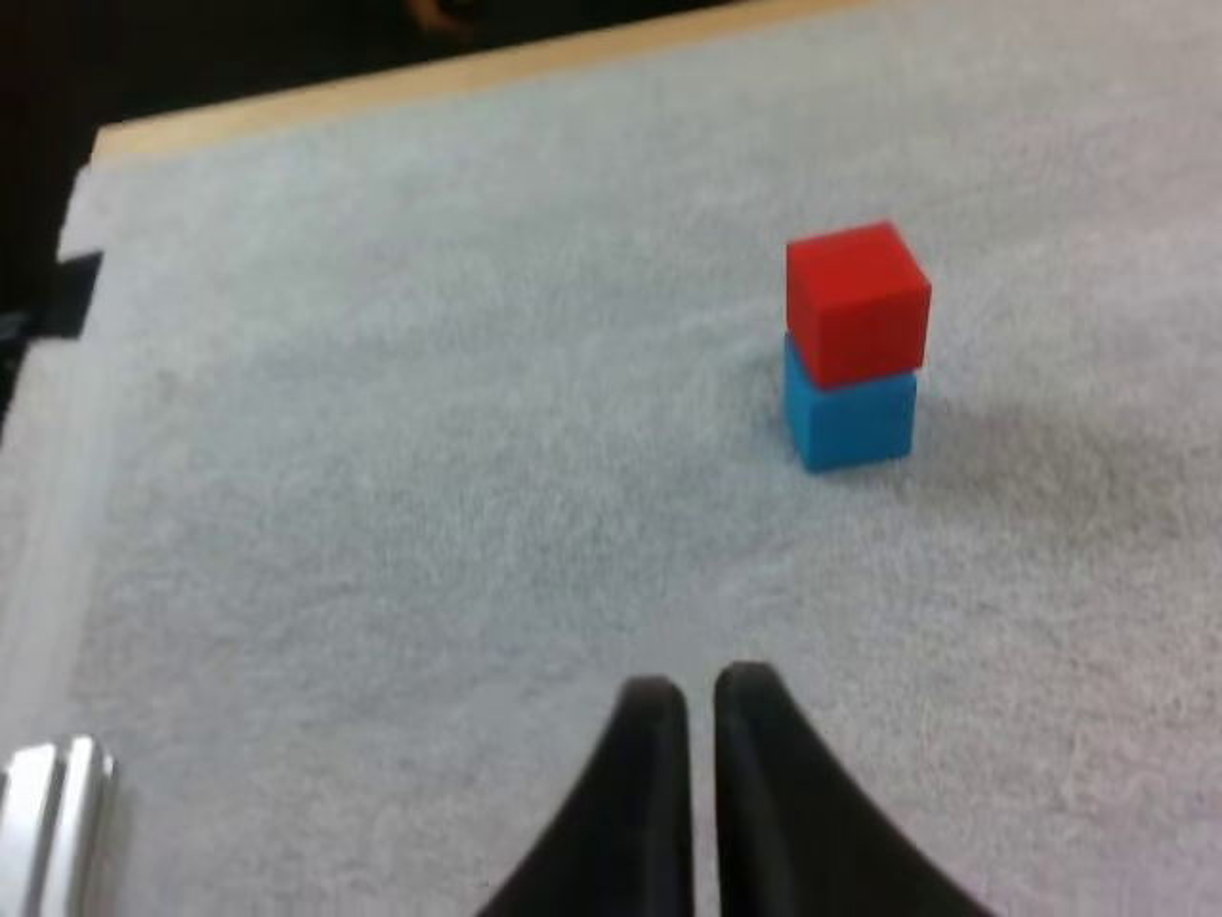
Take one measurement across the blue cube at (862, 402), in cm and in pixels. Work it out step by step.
True span ≈ 4.7 cm
Edge pixels: (785, 402), (913, 402)
Span in pixels = 913 − 785 = 128 px
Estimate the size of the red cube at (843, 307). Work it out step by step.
True span ≈ 5.1 cm
Edge pixels: (786, 320), (930, 289)
Span in pixels = √((930 − 786)² + (320 − 289)²) = 147 px
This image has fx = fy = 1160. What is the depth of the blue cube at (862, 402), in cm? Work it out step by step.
Distance from the camera = focal length × true span ÷ span in pixels = 1160 × 4.7 ÷ 128 = 42.6 cm
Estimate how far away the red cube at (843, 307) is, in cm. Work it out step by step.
Distance from the camera = focal length × true span ÷ span in pixels = 1160 × 5.1 ÷ 147 = 40.2 cm
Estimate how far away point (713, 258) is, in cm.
51.8
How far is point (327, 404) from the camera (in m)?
0.481
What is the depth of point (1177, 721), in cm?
32.5
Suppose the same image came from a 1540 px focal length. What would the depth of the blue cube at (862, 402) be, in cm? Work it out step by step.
Distance from the camera = focal length × true span ÷ span in pixels = 1540 × 4.7 ÷ 128 = 56.5 cm
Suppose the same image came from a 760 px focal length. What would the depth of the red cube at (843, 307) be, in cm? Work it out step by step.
Distance from the camera = focal length × true span ÷ span in pixels = 760 × 5.1 ÷ 147 = 26.4 cm
